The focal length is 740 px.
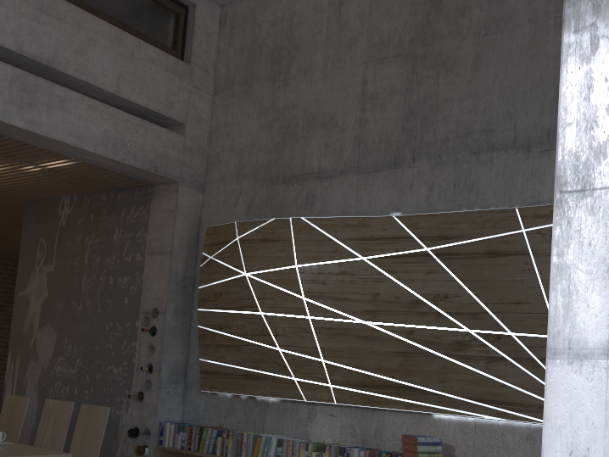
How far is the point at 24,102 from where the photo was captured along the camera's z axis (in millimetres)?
5981

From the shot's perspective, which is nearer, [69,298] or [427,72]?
[427,72]

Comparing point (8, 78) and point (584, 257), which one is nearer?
point (584, 257)

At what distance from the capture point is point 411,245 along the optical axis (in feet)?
18.8

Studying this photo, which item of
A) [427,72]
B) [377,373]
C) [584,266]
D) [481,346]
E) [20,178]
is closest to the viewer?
[584,266]

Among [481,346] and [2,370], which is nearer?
[481,346]

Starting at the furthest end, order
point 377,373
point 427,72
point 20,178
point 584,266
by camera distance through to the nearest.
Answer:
point 20,178
point 427,72
point 377,373
point 584,266

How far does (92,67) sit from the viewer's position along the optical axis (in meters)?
6.50

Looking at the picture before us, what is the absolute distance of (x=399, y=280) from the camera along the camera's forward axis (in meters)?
5.69

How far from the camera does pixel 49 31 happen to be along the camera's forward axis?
6.21 metres

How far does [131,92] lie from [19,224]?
4.25 meters

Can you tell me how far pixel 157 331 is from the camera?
6931 mm

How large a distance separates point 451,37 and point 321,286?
220 cm

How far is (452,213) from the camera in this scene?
5.58m

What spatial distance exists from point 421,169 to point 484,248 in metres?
0.89

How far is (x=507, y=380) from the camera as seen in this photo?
16.5ft

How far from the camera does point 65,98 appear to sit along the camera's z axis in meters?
6.27

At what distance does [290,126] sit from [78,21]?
1.93m

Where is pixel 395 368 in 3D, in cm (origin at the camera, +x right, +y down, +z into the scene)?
(69, 106, 554)

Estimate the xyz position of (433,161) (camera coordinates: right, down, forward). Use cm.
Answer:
(101, -52, 583)

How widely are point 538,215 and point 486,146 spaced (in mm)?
715

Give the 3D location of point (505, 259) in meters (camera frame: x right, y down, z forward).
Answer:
(1.44, 0.22, 5.25)

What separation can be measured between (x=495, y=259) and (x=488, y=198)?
469 mm
